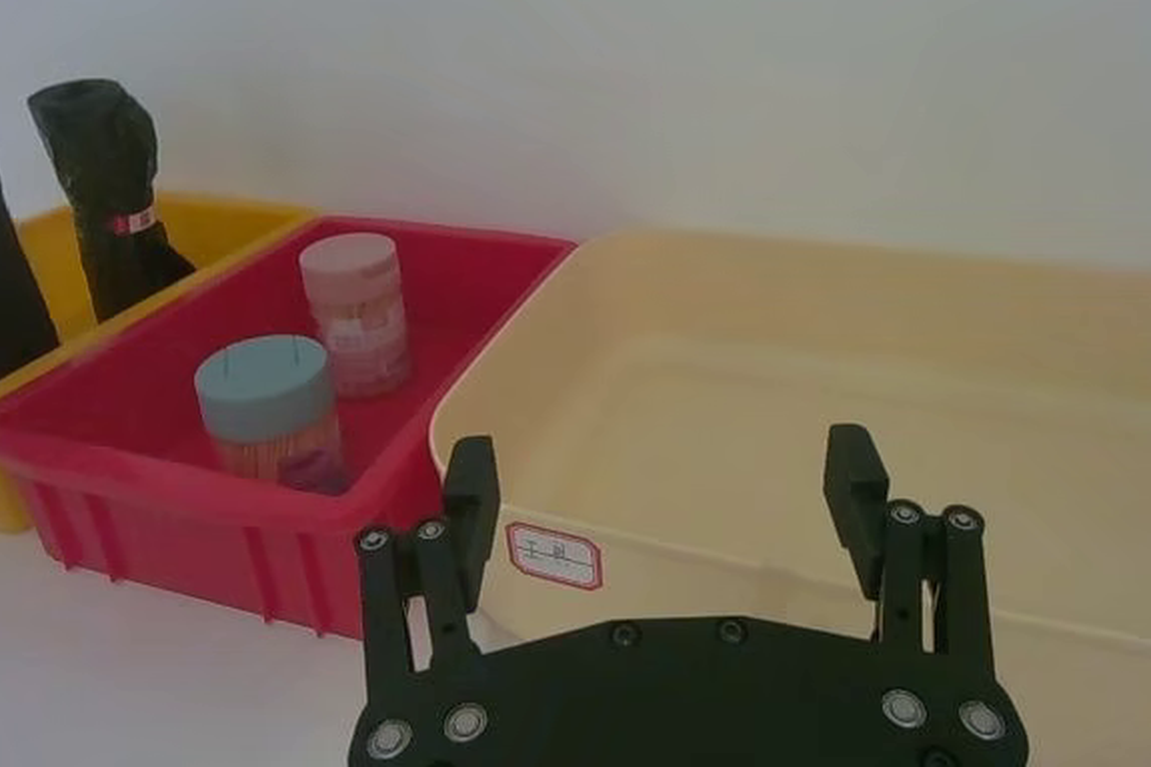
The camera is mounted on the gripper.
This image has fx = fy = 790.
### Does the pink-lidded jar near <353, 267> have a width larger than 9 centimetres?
No.

